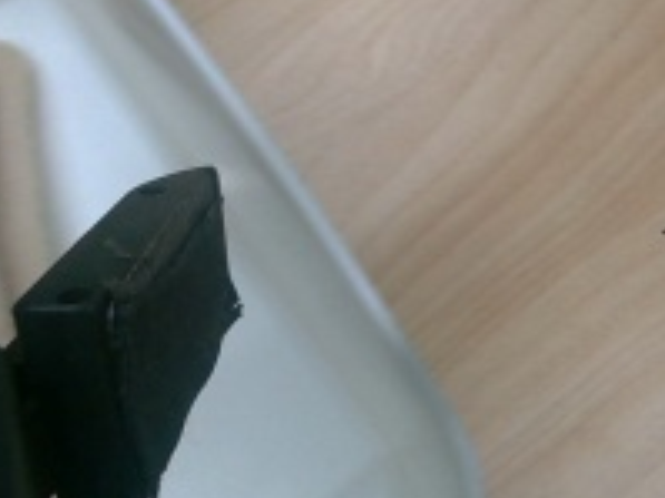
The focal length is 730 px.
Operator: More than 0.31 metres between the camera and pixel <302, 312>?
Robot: no
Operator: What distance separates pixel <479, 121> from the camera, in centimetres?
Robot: approximately 25 centimetres
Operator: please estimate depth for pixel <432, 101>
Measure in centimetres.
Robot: approximately 25 centimetres
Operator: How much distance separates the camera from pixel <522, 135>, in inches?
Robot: approximately 10 inches
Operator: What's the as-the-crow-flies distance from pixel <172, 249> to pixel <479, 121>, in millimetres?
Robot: approximately 186 millimetres
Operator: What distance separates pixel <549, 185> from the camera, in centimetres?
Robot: approximately 24 centimetres
